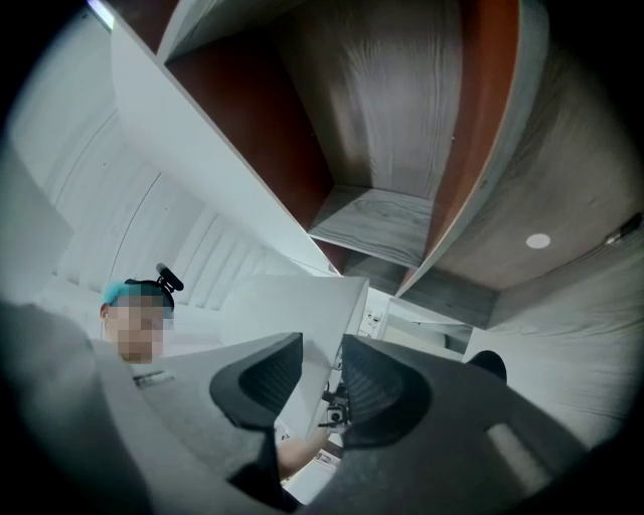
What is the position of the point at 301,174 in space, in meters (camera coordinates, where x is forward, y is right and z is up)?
(0.225, -0.035, 0.133)

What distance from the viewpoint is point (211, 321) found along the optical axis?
152.6 cm

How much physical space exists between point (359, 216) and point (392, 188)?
0.268 feet

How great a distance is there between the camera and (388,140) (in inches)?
6.65

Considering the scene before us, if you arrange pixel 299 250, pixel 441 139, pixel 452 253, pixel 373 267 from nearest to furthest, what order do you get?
pixel 441 139, pixel 452 253, pixel 373 267, pixel 299 250

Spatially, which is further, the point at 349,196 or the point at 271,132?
the point at 349,196

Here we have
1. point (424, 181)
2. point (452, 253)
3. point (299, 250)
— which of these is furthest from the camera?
point (299, 250)

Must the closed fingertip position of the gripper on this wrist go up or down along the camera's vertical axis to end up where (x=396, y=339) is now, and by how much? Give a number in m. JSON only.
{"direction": "down", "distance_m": 0.501}

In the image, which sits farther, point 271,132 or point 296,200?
point 296,200

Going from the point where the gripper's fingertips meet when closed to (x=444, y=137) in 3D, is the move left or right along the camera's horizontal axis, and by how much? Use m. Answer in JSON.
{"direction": "right", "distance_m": 0.151}

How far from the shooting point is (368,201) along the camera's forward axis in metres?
0.265

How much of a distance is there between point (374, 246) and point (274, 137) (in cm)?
21.2

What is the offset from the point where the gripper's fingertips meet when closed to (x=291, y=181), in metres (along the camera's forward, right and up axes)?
(0.106, -0.041, 0.168)

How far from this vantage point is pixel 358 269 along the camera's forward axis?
541 mm

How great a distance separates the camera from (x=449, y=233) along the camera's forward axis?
0.364 ft

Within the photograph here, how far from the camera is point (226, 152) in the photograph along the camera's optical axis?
359mm

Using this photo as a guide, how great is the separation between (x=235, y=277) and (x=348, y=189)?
7.015 feet

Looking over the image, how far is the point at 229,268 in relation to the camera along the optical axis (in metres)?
1.831

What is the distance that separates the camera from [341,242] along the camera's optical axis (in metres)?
0.257

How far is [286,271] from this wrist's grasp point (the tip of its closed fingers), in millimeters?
2827

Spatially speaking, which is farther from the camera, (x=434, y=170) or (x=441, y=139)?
(x=434, y=170)

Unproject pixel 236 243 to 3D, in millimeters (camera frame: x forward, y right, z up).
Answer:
(1819, -1123, 175)

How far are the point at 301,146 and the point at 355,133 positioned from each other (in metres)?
0.083

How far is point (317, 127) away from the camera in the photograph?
0.647 ft

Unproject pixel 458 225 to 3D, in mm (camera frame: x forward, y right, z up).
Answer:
(97, 108, 25)

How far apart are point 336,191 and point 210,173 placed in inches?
25.25

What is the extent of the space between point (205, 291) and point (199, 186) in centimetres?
136.2
